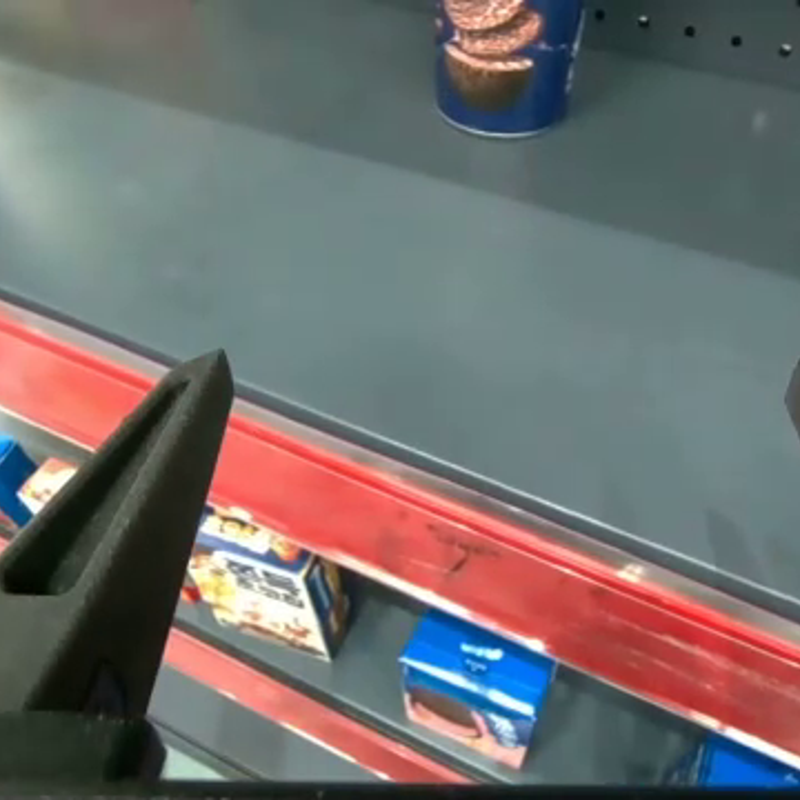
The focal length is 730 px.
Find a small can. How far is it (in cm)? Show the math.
Location: (507, 41)
Endpoints: (436, 68), (572, 68)
Size in pixels = 572 - 436 = 136 px
Actual size ~ 6.3 cm
Distance from the camera = focal length * actual size / size in pixels = 730 * 6.3 / 136 = 33.8 cm
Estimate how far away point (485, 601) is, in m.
0.24
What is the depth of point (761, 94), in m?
0.38
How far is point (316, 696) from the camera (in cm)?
51.6
